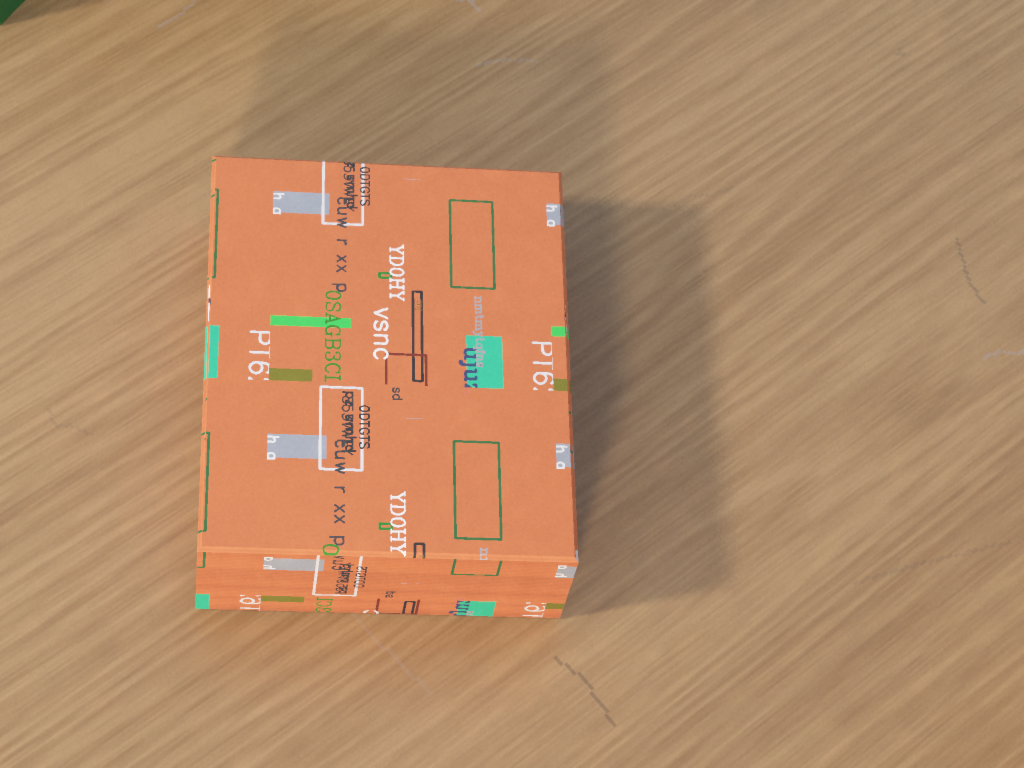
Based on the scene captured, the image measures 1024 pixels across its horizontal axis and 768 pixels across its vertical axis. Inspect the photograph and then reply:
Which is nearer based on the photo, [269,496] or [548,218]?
[269,496]

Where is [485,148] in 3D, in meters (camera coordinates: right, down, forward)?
(-0.006, -0.050, 0.541)

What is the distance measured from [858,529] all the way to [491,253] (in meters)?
0.092

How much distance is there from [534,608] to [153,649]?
0.238 feet

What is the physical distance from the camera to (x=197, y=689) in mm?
473

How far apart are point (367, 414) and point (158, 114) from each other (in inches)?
3.90

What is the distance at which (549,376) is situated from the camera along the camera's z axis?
1.588 ft

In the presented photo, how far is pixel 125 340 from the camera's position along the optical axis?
1.664 feet

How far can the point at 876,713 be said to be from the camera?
19.17 inches

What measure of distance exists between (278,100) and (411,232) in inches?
2.43

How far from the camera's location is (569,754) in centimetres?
47.5

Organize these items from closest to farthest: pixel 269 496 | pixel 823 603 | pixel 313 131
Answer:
1. pixel 269 496
2. pixel 823 603
3. pixel 313 131

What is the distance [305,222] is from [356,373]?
0.035 metres

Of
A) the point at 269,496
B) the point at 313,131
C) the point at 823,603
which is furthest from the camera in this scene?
the point at 313,131

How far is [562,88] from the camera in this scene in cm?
55.1

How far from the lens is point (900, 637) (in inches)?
19.51

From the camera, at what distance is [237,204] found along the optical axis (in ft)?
1.623

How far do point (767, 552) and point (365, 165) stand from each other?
11.1 centimetres

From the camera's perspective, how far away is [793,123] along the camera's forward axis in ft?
1.818

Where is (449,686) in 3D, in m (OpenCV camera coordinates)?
(-0.012, 0.057, 0.479)

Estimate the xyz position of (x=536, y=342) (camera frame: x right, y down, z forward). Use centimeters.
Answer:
(0.5, -0.8, 48.8)

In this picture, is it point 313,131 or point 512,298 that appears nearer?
point 512,298
